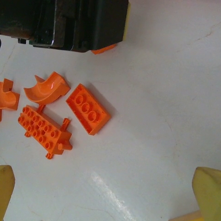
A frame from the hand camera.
farther from camera (point (183, 189) vs point (100, 103)): Point (100, 103).
the flat brick seen at (88, 109) depth estimate: 216 mm.
distance from point (67, 203) to the flat brick seen at (88, 109): 115 mm.
camera-to-point (15, 93) distance: 318 mm.
nearer item, point (12, 125) vs point (67, 203): Point (67, 203).
depth of point (98, 65): 243 mm.
point (25, 158) to point (98, 65) dist: 180 mm.
